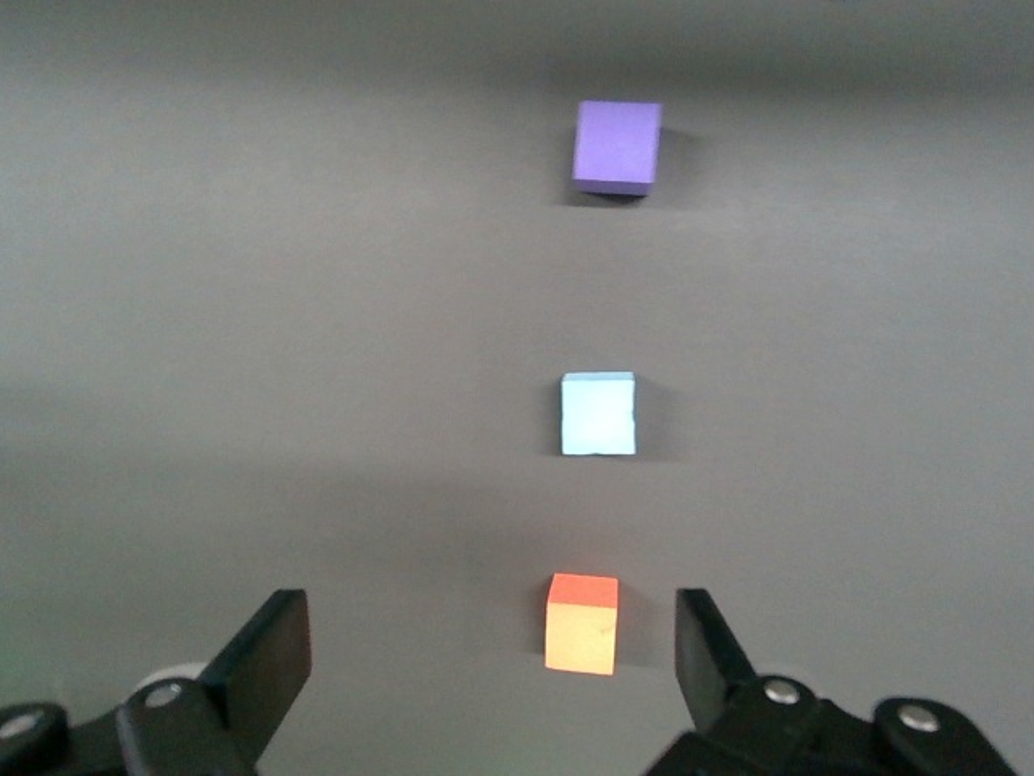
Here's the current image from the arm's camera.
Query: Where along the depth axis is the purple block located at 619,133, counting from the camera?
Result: 49.5cm
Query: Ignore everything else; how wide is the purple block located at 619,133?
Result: 6.4cm
